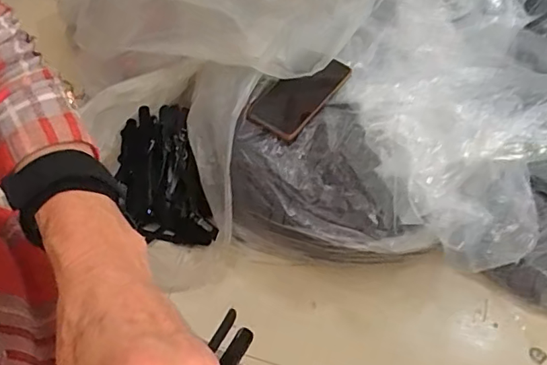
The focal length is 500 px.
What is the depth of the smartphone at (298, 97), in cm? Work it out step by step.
Edges: (336, 60), (271, 134)
Real size parallel to the image plane: about 14.4 cm
Size in the image = sqrt((336 - 271)^2 + (134 - 60)^2) = 98 px
Distance from the camera = focal length * real size / size in the image = 500 * 14.4 / 98 = 73.5 cm
